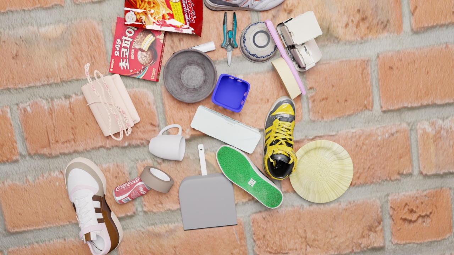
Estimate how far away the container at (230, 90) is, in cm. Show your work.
Opposite edges: (215, 86), (246, 98)
Physical span ~ 9.1 cm
Apparent span = sqrt((246 - 215)**2 + (98 - 86)**2) = 33 px
Focal length ~ 330 px
Depth = focal length * physical span / apparent span = 330 * 9.1 / 33 = 91.0 cm
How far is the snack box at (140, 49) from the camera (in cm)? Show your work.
Opposite edges: (122, 17), (113, 73)
Physical span ~ 15.9 cm
Apparent span = sqrt((122 - 113)**2 + (73 - 17)**2) = 57 px
Depth = focal length * physical span / apparent span = 330 * 15.9 / 57 = 92.1 cm
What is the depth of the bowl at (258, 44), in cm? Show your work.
Opposite edges: (247, 25), (265, 61)
Physical span ~ 11.2 cm
Apparent span = sqrt((265 - 247)**2 + (61 - 25)**2) = 40 px
Depth = focal length * physical span / apparent span = 330 * 11.2 / 40 = 92.4 cm
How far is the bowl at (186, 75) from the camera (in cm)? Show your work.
Opposite edges: (189, 48), (189, 103)
Physical span ~ 15.3 cm
Apparent span = 103 - 48 = 55 px
Depth = focal length * physical span / apparent span = 330 * 15.3 / 55 = 91.8 cm
